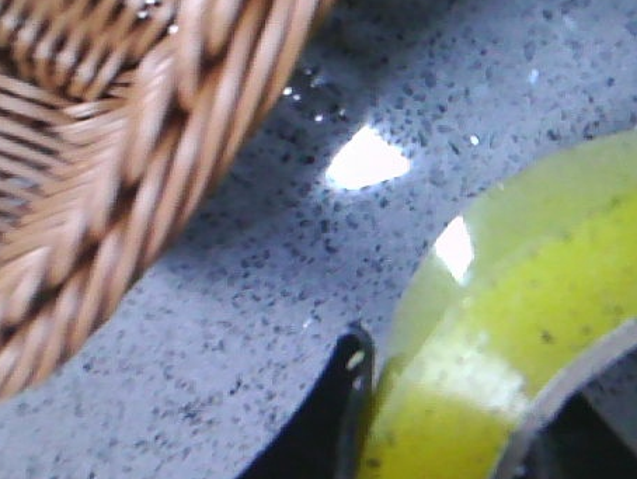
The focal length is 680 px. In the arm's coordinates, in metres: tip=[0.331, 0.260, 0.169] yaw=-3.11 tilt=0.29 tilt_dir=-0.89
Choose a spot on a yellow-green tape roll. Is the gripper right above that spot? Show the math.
Yellow-green tape roll: at (636, 232)
Spot straight below the gripper: (423, 383)
Error right in the image ≈ 0.029 m
Error up in the image ≈ 0.033 m
Image right, in the arm's axes = (cos(yaw), sin(yaw)) = (cos(-3.11), sin(-3.11)) = (-1.000, -0.032)
Image up, in the arm's axes = (-sin(yaw), cos(yaw)) = (0.032, -1.000)
Move = error right · image right + error up · image up = 0.029 · (-1.000, -0.032) + 0.033 · (0.032, -1.000) = (-0.028, -0.034) m
Target = tip + move = (0.331, 0.260) + (-0.028, -0.034) = (0.303, 0.226) m
Distance to move = √((-0.028)² + (-0.034)²) = 0.044 m
Lined up (within 0.02 m)? 0.044 ≥ 0.02, so no
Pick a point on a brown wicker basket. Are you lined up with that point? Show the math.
Brown wicker basket: at (143, 7)
Spot straight below the gripper: (423, 383)
Error right in the image ≈ -0.064 m
Error up in the image ≈ 0.070 m
Image right, in the arm's axes = (cos(yaw), sin(yaw)) = (cos(-3.11), sin(-3.11)) = (-1.000, -0.032)
Image up, in the arm's axes = (-sin(yaw), cos(yaw)) = (0.032, -1.000)
Move = error right · image right + error up · image up = -0.064 · (-1.000, -0.032) + 0.070 · (0.032, -1.000) = (0.066, -0.068) m
Target = tip + move = (0.331, 0.260) + (0.066, -0.068) = (0.397, 0.192) m
Distance to move = √(0.066² + (-0.068)²) = 0.095 m
Lined up (within 0.02 m)? 0.095 ≥ 0.02, so no
